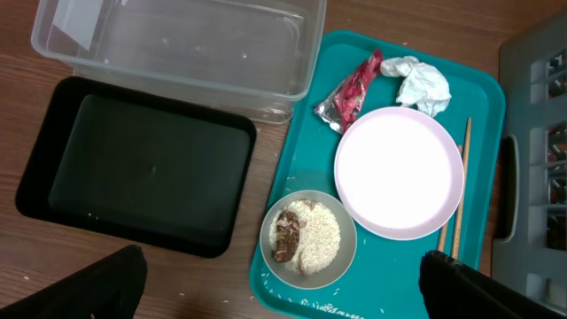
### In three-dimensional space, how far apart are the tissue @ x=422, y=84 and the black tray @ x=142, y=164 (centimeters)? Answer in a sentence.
I'd say 40.4 centimeters.

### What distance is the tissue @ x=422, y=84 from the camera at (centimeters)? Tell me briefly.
Depth: 39.8 centimeters.

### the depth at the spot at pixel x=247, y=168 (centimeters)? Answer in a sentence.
I'd estimate 39.9 centimeters.

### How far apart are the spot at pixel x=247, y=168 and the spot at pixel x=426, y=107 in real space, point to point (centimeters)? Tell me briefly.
Around 27.1 centimeters.

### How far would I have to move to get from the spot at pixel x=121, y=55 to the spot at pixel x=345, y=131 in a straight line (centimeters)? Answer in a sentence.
They're about 34.2 centimeters apart.

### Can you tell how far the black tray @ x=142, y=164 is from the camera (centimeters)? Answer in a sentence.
The black tray @ x=142, y=164 sits about 39.7 centimeters away.

